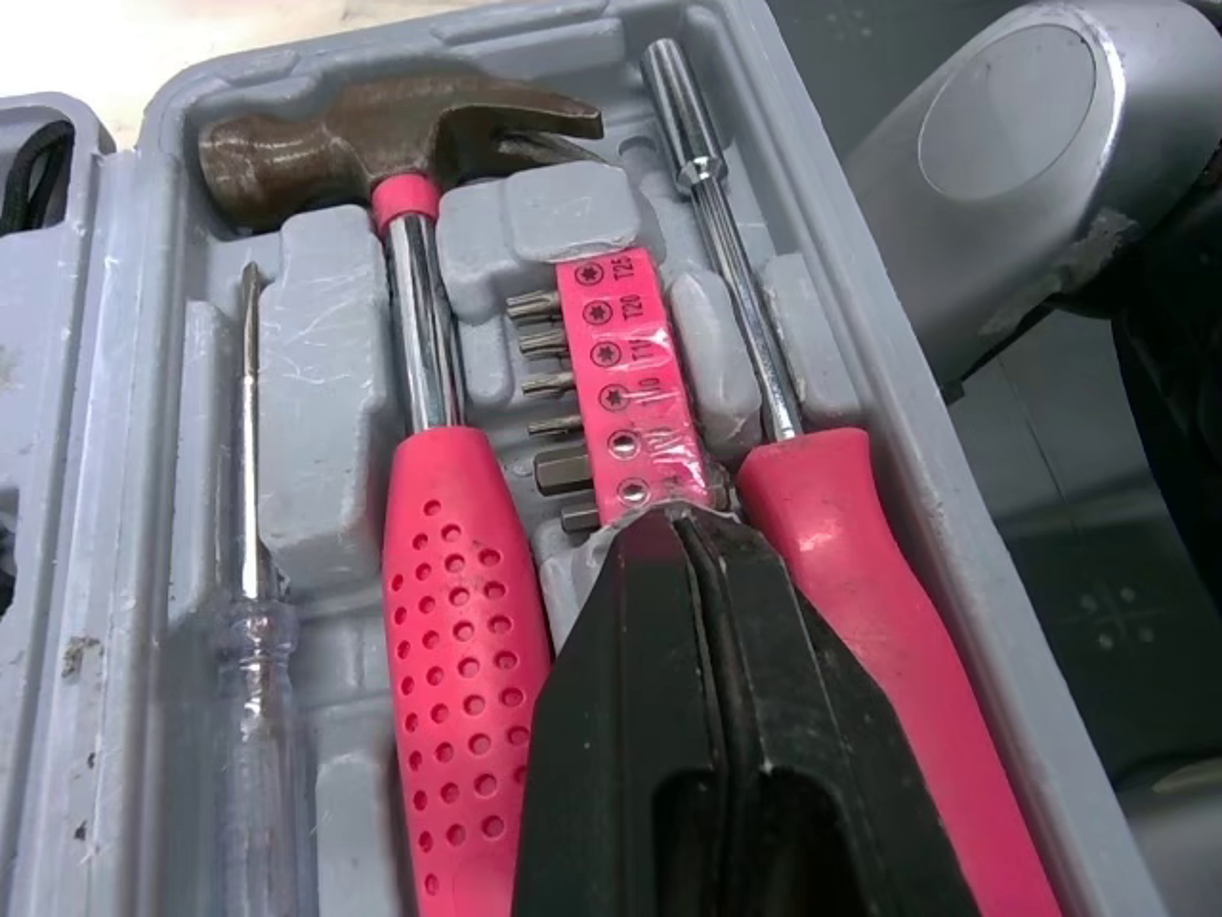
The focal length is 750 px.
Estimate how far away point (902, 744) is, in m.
0.061
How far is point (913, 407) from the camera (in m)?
0.112
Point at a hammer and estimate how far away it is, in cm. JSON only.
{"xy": [392, 142], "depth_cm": 13.5}
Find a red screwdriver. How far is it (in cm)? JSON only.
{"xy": [808, 491], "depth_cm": 10.6}
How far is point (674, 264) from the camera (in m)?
0.132
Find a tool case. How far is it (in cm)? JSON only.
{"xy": [117, 295], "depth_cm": 12.1}
